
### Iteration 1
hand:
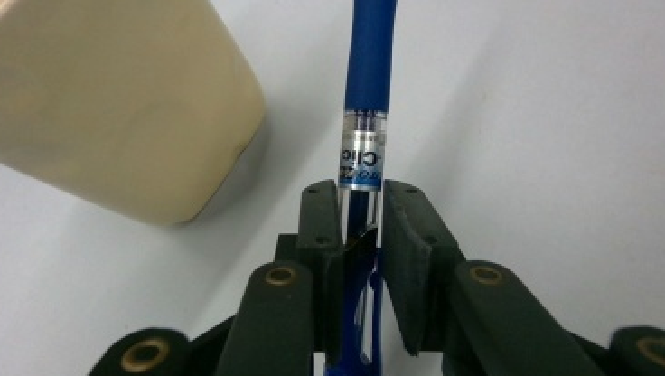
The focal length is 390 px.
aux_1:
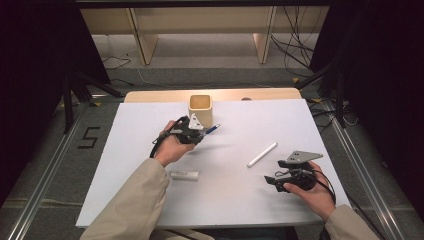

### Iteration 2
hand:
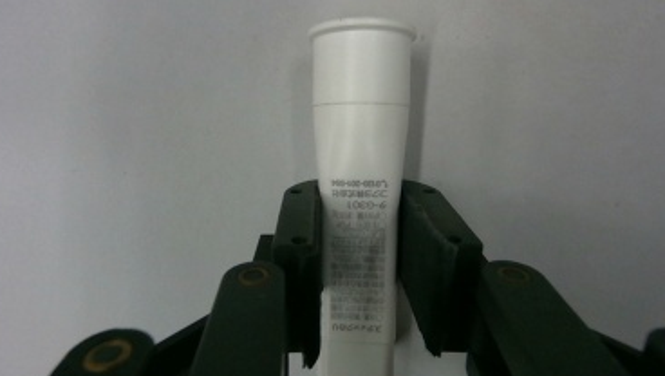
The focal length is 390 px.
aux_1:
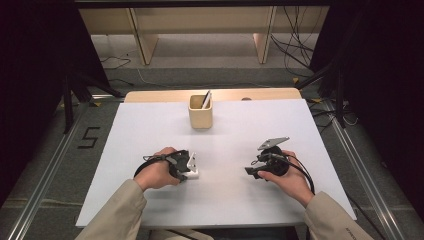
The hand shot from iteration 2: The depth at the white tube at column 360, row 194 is 8.1 cm.
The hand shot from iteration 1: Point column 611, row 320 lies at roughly 13.5 cm from the camera.
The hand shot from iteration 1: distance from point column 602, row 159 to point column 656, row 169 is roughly 1.8 cm
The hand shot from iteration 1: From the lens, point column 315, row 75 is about 20.2 cm away.
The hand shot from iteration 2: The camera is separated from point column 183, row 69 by 12.3 cm.
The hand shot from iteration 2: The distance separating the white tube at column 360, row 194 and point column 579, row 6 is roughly 7.5 cm.
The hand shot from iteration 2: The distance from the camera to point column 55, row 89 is 13.4 cm.
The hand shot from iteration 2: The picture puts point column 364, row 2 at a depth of 10.9 cm.
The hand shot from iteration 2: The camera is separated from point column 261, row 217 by 12.2 cm.
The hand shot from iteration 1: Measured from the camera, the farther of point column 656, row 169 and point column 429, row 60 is point column 429, row 60.
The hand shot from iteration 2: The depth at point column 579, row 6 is 9.8 cm.
